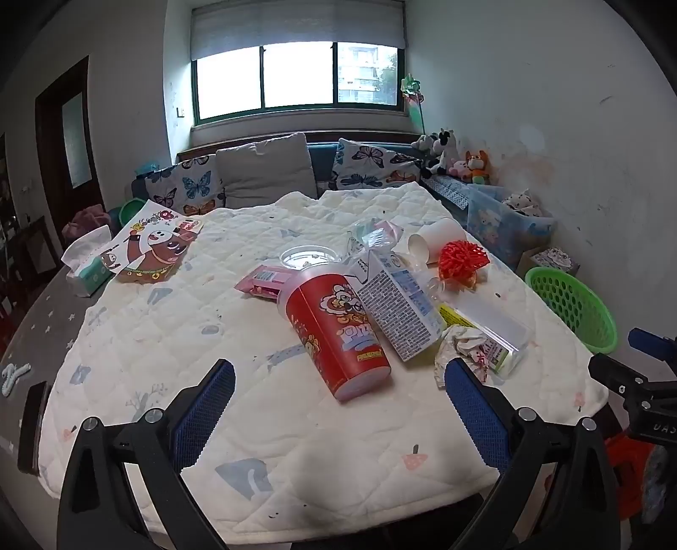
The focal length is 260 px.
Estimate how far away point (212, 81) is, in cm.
168.3
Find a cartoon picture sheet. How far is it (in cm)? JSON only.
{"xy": [149, 247], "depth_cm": 44.1}
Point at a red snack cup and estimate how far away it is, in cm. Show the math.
Pixel: (325, 312)
Edges: (301, 270), (365, 392)
Size in the image = √((365 − 301)² + (392 − 270)²) = 138 px
Actual size ≈ 13.1 cm
Distance = focal length × actual size / size in the image = 260 × 13.1 / 138 = 24.7 cm
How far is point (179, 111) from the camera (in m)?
1.476
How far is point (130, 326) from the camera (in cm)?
30.2
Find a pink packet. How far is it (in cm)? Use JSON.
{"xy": [264, 281], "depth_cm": 33.4}
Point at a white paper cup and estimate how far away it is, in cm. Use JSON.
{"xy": [426, 243], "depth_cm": 37.9}
